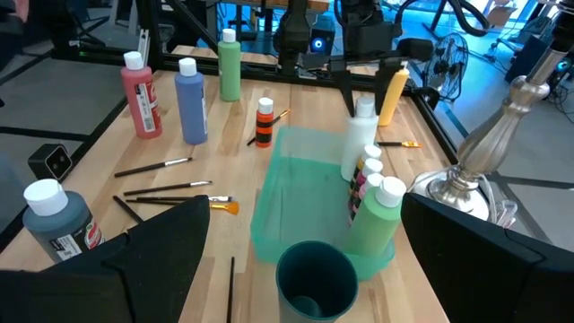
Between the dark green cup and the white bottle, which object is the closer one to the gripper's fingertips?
The dark green cup

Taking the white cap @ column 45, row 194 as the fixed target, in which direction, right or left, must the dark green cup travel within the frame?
Left

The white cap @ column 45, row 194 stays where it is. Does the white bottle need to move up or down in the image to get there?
Down

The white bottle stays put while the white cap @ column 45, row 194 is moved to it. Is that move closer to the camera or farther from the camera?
Farther

